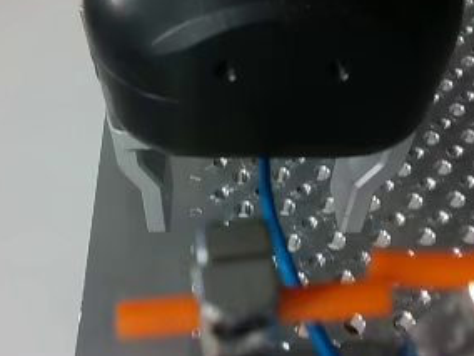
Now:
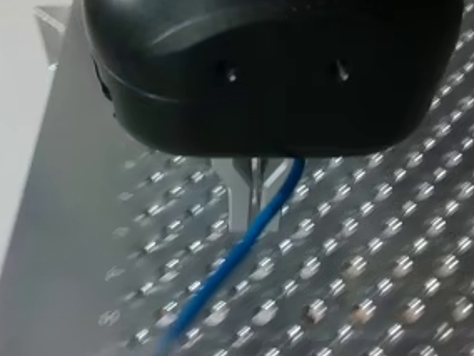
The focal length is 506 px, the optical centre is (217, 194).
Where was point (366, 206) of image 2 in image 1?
[429, 181]
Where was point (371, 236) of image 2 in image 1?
[437, 209]
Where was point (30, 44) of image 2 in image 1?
[79, 38]
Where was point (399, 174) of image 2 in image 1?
[458, 150]
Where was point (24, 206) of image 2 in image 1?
[100, 190]
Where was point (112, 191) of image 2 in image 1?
[182, 174]
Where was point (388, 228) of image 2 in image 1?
[452, 200]
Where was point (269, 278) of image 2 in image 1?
[343, 250]
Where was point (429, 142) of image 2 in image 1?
out of view
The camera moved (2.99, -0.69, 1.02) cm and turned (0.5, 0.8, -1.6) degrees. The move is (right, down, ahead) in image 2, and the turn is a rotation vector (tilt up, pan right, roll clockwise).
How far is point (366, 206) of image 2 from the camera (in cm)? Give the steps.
Same point in image 1: (429, 181)
Lens distortion: small
Corrected for the turn = (429, 181) rotated by (-0.5, -0.8, 1.6) degrees = (421, 191)
Parallax in x = 421 − 366 = 55 px
Pixels from centre = 421 − 217 = 204 px
Depth = (focal length × move right − pixels from centre × move ahead) / parallax = (506 × 2.99 − 204 × 1.02) / 55 = (1512.94 − 208.08) / 55 = 1304.86 / 55 = 23.7 cm
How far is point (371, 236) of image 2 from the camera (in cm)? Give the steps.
Same point in image 1: (437, 209)
Lens distortion: small
Corrected for the turn = (437, 209) rotated by (-0.5, -0.8, 1.6) degrees = (428, 219)
Parallax in x = 428 − 371 = 57 px
Pixels from centre = 428 − 217 = 211 px
Depth = (focal length × move right − pixels from centre × move ahead) / parallax = (506 × 2.99 − 211 × 1.02) / 57 = (1512.94 − 215.22) / 57 = 1297.72 / 57 = 22.8 cm
